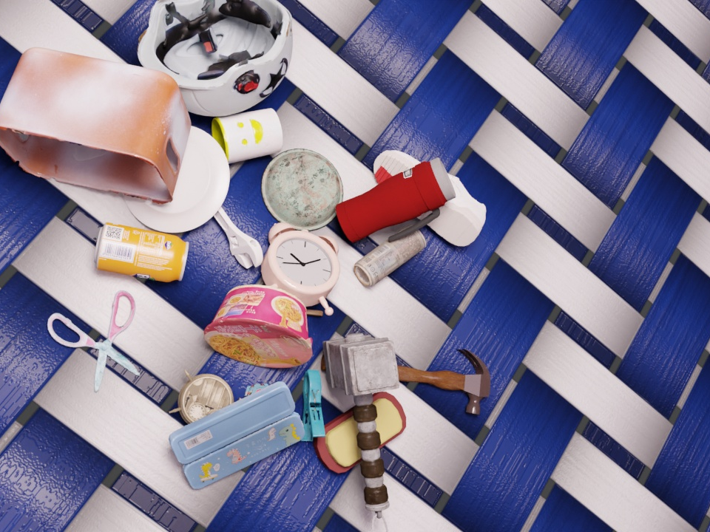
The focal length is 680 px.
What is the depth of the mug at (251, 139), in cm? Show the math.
Edge pixels: (212, 135), (280, 122)
True size across the line of sight: about 12.3 cm
Size in pixels = sqrt((280 - 212)^2 + (135 - 122)^2) = 69 px
Distance = focal length * true size / size in pixels = 680 * 12.3 / 69 = 121.2 cm
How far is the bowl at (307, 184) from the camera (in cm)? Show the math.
Edge pixels: (261, 189), (343, 189)
True size across the line of sight: about 14.9 cm
Size in pixels = 343 - 261 = 82 px
Distance = focal length * true size / size in pixels = 680 * 14.9 / 82 = 123.6 cm
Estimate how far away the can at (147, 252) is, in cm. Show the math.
Edge pixels: (96, 245), (186, 262)
True size across the line of sight: about 15.2 cm
Size in pixels = sqrt((186 - 96)^2 + (262 - 245)^2) = 92 px
Distance = focal length * true size / size in pixels = 680 * 15.2 / 92 = 112.3 cm
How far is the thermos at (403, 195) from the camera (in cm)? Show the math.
Edge pixels: (340, 227), (448, 176)
True size across the line of sight: about 21.1 cm
Size in pixels = sqrt((448 - 340)^2 + (227 - 176)^2) = 119 px
Distance = focal length * true size / size in pixels = 680 * 21.1 / 119 = 120.6 cm
